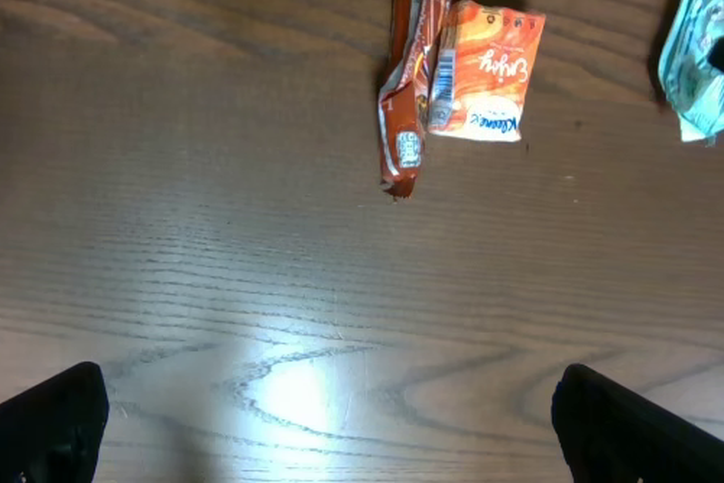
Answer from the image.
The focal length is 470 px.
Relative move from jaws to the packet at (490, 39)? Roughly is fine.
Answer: Right by 3 inches, up by 2 inches, forward by 8 inches
